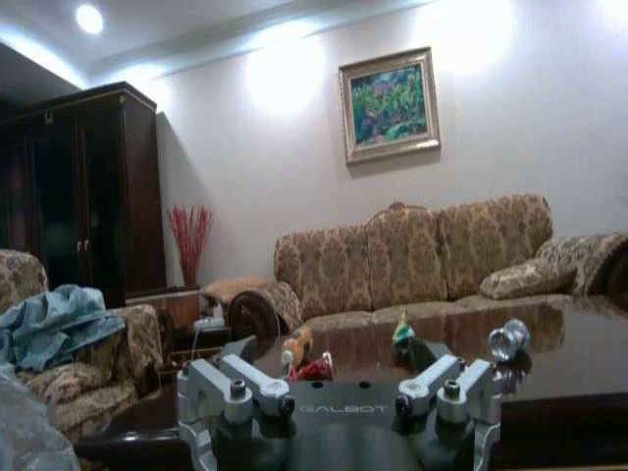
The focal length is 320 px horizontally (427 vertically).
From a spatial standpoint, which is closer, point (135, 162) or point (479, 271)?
point (479, 271)

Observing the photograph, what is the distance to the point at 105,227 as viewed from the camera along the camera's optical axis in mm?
2604

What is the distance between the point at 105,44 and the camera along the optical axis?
293.7 cm

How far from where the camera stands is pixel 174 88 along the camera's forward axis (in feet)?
9.84

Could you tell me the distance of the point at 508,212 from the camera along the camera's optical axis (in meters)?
2.18

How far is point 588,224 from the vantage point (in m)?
2.36

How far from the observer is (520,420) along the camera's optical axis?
1.716 ft

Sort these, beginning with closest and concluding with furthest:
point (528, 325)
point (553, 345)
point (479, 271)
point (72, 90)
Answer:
point (553, 345)
point (528, 325)
point (479, 271)
point (72, 90)

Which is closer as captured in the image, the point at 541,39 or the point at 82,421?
the point at 82,421

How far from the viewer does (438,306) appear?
1951mm

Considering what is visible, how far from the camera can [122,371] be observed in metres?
1.33

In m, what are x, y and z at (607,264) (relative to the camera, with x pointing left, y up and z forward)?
(-1.401, -0.093, 1.522)

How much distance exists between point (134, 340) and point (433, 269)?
5.958 feet

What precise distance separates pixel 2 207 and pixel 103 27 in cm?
146.4

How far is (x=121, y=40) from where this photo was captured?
9.569 feet

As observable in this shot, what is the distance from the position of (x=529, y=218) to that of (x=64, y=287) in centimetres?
269.3

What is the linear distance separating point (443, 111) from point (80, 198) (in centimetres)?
304.6

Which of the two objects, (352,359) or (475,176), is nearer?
(352,359)

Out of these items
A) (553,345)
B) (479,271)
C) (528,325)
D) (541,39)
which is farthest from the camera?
(541,39)

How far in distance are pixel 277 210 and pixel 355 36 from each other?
1.31 metres

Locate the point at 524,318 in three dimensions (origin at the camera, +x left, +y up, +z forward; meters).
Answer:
(-0.676, -0.194, 1.029)

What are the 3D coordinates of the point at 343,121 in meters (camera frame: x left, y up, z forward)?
(-0.232, 0.756, 2.729)

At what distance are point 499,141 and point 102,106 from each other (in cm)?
325.6
